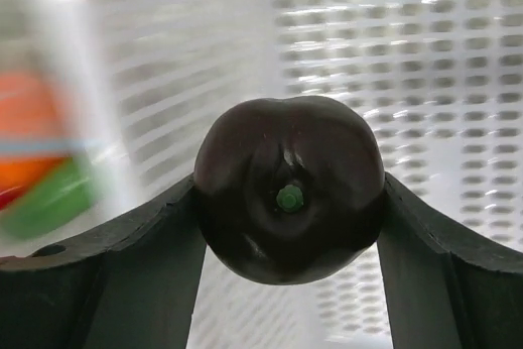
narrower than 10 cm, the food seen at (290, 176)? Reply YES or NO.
YES
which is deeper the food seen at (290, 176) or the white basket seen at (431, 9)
the white basket
